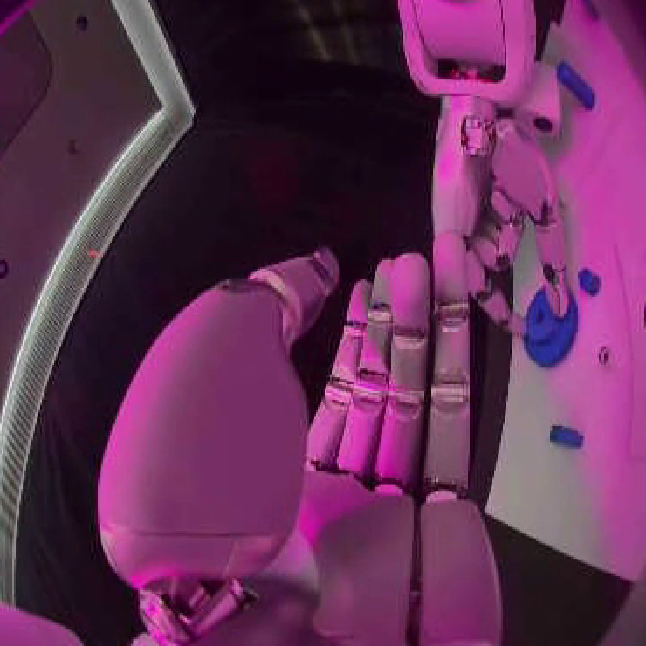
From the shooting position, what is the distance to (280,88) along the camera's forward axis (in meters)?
1.216

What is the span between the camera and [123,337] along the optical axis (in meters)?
0.693

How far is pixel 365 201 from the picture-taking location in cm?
87.8

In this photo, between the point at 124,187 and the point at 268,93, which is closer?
the point at 124,187

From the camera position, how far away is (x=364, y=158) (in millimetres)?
972

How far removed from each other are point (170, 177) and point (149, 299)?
605 mm

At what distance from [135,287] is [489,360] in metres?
1.079

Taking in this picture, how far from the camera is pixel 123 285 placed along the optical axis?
0.766m

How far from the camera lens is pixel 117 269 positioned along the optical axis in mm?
792

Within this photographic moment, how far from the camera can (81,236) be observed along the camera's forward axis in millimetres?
712

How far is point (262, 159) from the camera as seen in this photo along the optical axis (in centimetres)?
98.9

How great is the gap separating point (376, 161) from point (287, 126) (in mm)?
489

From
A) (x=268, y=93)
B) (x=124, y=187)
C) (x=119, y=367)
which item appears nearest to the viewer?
(x=119, y=367)

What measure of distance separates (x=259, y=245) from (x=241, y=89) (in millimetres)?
1131

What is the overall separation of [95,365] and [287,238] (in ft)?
2.792

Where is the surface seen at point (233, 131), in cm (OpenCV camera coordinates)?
(-46.0, -84.3, 109.2)

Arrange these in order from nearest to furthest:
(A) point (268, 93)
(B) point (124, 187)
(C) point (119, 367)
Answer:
(C) point (119, 367) < (B) point (124, 187) < (A) point (268, 93)

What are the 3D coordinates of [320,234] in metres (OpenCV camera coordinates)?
(-0.006, -0.249, 0.829)

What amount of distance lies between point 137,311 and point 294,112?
1122mm

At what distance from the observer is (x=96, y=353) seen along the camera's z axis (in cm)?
66.3

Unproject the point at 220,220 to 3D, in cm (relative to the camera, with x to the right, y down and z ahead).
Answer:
(-39.8, -33.1, 86.7)

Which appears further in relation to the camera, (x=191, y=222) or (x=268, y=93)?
(x=268, y=93)

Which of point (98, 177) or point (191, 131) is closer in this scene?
point (98, 177)
